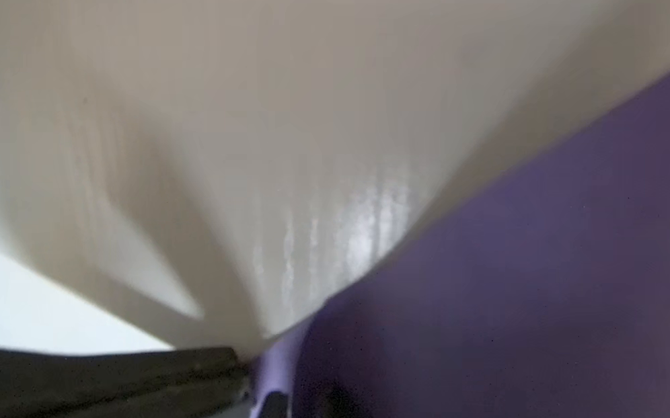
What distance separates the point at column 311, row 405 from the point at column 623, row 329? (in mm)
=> 57 millimeters
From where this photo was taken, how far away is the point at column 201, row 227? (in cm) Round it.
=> 9 centimeters
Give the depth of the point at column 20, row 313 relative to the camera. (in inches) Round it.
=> 5 inches
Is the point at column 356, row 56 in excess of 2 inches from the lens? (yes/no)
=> yes
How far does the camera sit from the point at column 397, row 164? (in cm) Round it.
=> 7 centimeters
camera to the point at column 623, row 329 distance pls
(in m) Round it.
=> 0.07 meters
